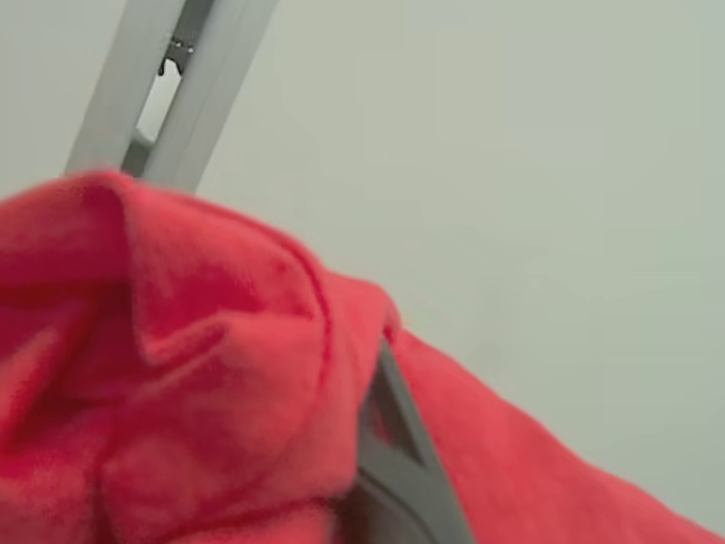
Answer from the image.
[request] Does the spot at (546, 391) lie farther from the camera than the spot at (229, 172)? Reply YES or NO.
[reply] YES
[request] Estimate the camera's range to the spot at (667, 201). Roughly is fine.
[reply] I'd say 0.69m.
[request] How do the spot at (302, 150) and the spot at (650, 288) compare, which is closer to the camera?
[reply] Closer: the spot at (302, 150)
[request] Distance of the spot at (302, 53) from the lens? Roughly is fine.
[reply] Its depth is about 0.52m.
